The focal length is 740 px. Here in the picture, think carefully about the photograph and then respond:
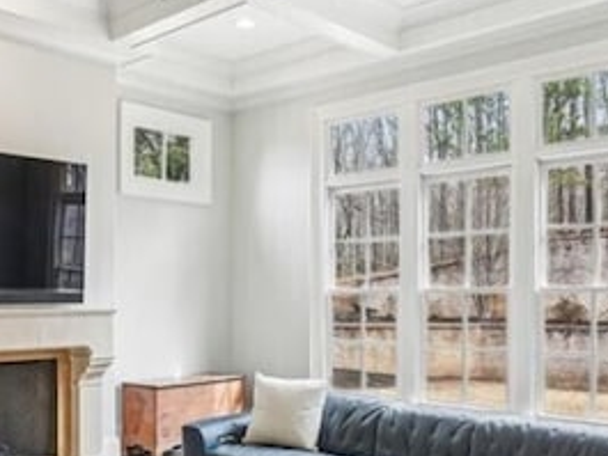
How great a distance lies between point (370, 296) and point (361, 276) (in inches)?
7.6

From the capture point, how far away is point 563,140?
16.6 feet

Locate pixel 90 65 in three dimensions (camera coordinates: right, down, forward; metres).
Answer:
(-1.58, -1.19, 5.41)

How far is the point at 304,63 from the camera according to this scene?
243 inches

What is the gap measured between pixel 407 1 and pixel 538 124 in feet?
4.03

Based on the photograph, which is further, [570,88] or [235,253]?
[235,253]

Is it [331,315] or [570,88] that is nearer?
[570,88]

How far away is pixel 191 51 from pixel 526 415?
3.85m

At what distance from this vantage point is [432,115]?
574cm

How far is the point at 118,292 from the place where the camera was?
19.3 ft

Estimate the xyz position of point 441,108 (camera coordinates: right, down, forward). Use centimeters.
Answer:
(102, -89, 569)

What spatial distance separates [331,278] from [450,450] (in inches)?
96.1

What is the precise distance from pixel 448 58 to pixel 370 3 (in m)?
0.80

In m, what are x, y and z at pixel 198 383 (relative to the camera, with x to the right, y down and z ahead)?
(-0.86, 1.26, 5.81)

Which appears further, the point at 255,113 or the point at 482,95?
the point at 255,113

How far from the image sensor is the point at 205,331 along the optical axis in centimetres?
655

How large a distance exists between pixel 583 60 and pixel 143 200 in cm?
347

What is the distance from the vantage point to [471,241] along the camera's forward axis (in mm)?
5456

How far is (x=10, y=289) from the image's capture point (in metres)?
4.72

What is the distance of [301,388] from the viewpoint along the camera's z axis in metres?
4.52

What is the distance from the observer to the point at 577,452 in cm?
361
